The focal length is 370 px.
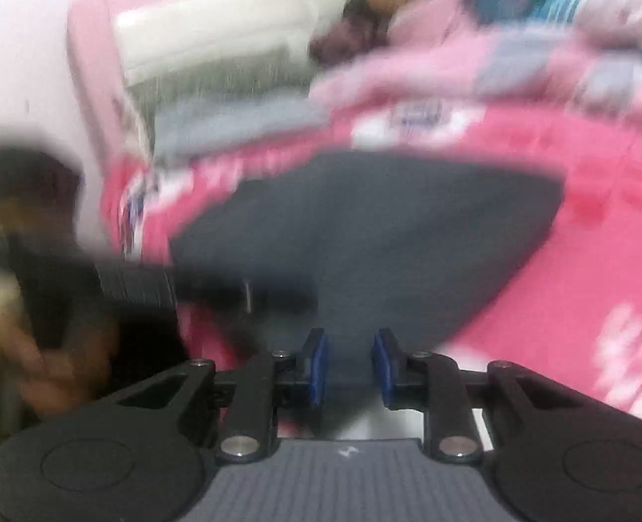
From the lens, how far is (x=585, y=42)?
51.7cm

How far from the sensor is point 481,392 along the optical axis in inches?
3.22

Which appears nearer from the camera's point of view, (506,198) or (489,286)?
(489,286)

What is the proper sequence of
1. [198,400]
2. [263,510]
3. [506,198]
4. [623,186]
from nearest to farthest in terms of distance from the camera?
[263,510] → [198,400] → [506,198] → [623,186]

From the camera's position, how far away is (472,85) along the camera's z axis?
598mm

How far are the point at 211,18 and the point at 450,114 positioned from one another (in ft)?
2.566

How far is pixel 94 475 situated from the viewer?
0.044m

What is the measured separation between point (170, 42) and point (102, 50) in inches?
7.91

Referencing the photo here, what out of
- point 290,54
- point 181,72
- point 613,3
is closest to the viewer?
point 613,3

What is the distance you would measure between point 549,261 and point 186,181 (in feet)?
1.491

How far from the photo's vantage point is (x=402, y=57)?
663 millimetres

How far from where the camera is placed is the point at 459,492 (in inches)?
1.69

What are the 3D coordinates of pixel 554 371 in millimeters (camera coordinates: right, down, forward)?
(112, 55, 148)

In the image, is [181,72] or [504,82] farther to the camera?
[181,72]

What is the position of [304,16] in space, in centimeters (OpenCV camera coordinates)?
(-6.9, -80.3, 103.6)

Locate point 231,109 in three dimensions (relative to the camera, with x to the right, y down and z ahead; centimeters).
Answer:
(-17.7, -29.3, 66.9)

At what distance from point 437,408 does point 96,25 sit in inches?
44.62

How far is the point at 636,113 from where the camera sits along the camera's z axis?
0.382 metres

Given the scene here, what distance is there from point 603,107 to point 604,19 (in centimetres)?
22.7

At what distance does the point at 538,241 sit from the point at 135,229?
1.454 feet

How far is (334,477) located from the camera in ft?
0.160

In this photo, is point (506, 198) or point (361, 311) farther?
point (506, 198)

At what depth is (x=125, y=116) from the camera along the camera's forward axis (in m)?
0.754
